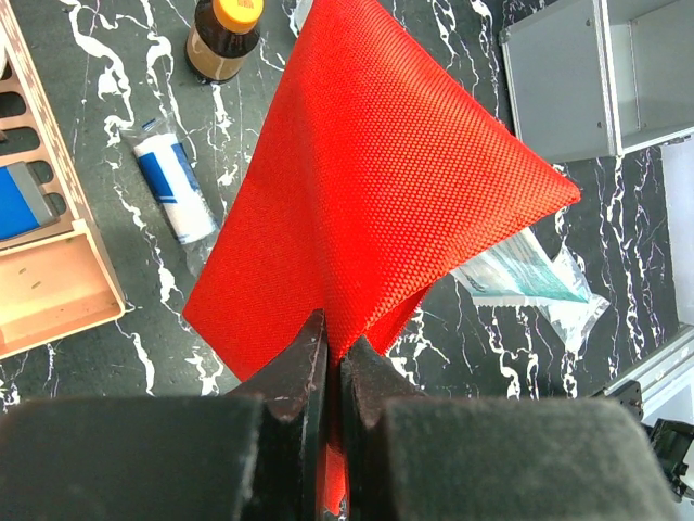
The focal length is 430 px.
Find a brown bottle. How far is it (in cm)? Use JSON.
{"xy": [222, 37], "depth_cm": 27.9}
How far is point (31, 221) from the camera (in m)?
0.280
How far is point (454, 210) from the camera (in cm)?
10.9
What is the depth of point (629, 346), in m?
0.641
